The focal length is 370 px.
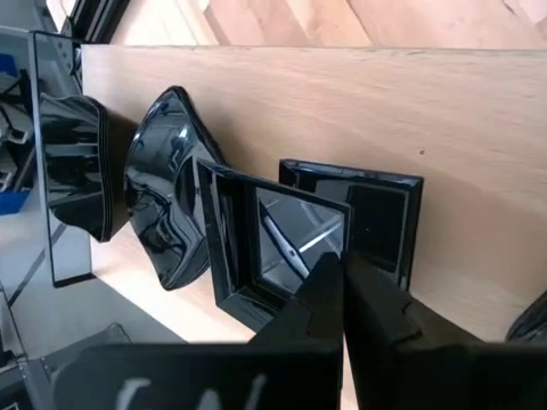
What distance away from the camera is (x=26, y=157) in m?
3.055

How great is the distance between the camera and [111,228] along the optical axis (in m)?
0.239

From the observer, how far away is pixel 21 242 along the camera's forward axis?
12.698 feet

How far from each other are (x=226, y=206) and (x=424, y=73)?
88 millimetres

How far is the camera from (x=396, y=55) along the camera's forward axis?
139 mm

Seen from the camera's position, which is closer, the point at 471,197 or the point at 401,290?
the point at 401,290

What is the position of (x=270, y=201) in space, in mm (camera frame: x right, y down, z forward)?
(-1, -1, 127)

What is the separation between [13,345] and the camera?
4177 millimetres

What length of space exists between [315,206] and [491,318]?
0.260 ft

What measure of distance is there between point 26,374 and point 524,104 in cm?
290.4

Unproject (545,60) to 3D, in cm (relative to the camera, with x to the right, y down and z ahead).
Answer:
(8.6, -4.6, 10.8)

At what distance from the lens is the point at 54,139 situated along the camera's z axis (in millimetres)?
267

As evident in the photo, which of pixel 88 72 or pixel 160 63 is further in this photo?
pixel 88 72

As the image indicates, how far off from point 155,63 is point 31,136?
308.5 cm

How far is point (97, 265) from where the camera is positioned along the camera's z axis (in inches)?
13.63

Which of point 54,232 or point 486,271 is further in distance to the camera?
point 54,232

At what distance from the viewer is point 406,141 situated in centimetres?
13.9

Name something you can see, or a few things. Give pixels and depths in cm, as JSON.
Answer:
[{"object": "square plate", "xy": [267, 245], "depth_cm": 13.6}]
